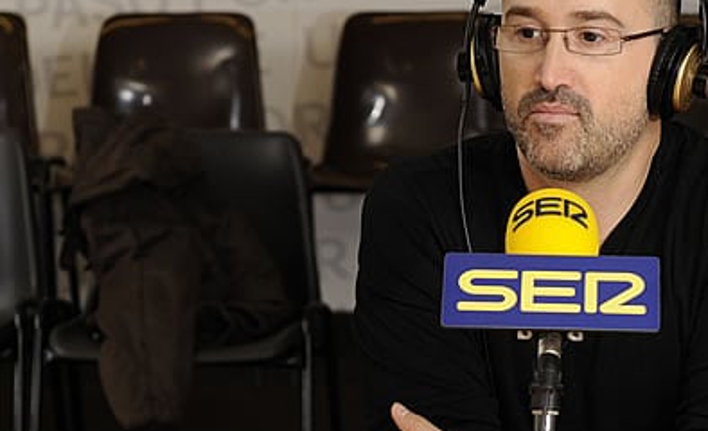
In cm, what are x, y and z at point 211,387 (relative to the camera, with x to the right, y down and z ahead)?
(-39, 47, 522)

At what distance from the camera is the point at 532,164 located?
2.11 m

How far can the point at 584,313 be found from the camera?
1.44 meters

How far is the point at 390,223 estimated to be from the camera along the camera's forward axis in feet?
7.38

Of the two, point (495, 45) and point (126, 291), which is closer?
point (495, 45)

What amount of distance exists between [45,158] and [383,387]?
9.85 feet

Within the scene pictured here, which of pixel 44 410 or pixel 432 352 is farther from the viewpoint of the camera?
pixel 44 410

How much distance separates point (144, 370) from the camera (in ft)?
13.0

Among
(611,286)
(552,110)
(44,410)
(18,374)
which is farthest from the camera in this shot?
(44,410)

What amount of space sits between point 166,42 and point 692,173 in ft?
10.3

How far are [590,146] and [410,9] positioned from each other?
356 centimetres

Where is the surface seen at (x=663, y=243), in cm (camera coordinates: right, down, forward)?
(36, 3, 217)

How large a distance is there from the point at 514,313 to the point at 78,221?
2.89 meters

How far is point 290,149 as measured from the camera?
431 cm

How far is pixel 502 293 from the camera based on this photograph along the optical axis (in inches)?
57.6

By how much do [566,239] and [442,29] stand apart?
365 cm

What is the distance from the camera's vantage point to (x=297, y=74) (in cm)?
561

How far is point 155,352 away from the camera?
3968 millimetres

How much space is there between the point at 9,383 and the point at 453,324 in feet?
12.7

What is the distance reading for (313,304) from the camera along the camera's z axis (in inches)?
160

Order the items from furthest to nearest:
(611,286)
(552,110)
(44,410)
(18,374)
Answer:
1. (44,410)
2. (18,374)
3. (552,110)
4. (611,286)

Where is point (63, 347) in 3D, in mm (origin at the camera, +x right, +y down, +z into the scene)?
(-605, 276, 3991)

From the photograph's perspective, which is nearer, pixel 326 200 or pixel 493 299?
pixel 493 299
